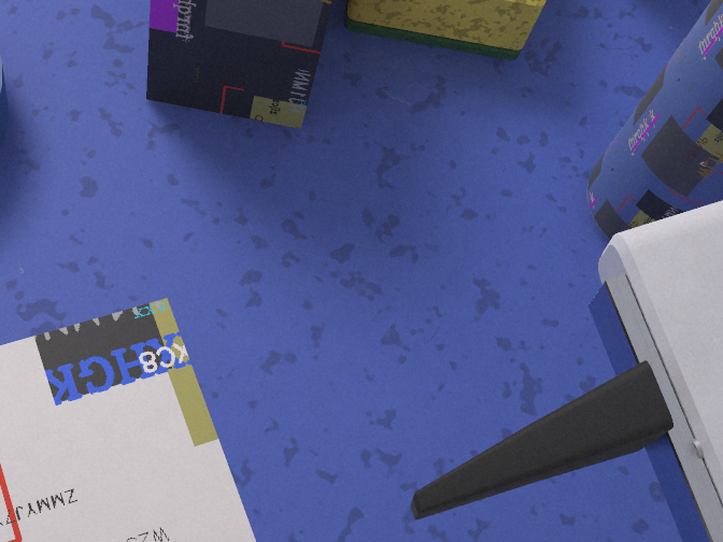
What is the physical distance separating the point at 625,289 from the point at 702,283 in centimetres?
1.8

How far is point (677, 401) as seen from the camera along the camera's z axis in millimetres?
277

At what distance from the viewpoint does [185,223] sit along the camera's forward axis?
1.384 feet

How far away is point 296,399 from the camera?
40.0cm

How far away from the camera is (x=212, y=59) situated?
415mm

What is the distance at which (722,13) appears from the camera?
35.5 cm

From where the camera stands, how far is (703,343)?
27.8 cm

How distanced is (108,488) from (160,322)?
0.062m

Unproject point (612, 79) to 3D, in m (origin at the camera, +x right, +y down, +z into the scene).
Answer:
(0.105, -0.080, 0.490)

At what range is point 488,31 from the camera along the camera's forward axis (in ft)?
1.533

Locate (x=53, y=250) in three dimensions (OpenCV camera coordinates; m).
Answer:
(-0.109, -0.007, 0.407)

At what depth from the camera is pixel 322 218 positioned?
0.433 m

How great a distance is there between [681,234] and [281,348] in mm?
165

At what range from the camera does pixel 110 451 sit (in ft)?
1.243

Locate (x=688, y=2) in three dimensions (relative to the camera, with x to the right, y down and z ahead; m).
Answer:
(0.144, -0.118, 0.517)

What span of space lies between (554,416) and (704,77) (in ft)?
0.485
